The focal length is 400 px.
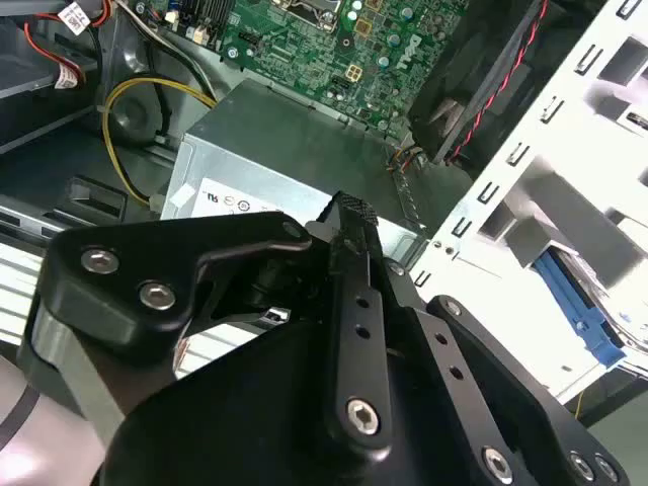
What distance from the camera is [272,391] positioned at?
0.072 meters

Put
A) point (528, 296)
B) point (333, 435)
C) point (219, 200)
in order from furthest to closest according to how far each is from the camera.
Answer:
point (528, 296), point (219, 200), point (333, 435)

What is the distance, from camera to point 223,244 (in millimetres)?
95

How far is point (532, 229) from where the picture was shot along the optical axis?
0.378m

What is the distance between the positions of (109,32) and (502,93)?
0.965 ft

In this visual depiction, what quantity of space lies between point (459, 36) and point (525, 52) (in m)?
0.084

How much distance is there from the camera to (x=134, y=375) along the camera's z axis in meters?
0.068

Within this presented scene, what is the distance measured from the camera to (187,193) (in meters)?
0.218

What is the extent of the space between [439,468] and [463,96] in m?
0.189

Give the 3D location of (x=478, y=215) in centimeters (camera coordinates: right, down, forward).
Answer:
(7.8, -1.3, 20.1)

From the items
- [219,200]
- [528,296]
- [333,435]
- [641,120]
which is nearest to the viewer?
[333,435]

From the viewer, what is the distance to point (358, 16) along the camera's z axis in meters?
0.294

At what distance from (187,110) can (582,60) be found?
293mm

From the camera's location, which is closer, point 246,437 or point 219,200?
point 246,437

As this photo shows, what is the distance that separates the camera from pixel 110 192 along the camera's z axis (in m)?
0.229

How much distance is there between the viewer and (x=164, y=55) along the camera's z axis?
32.0 centimetres

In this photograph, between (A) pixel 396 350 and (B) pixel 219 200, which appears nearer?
(A) pixel 396 350

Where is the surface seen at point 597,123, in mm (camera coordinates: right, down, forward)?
(232, -99, 334)

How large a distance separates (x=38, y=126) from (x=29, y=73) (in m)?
0.035

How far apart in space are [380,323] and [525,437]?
4.2 cm

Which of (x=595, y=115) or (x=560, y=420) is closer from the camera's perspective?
(x=560, y=420)

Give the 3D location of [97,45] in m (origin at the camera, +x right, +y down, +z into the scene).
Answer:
(-0.154, -0.133, 0.271)

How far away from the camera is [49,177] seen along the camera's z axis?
0.258 metres
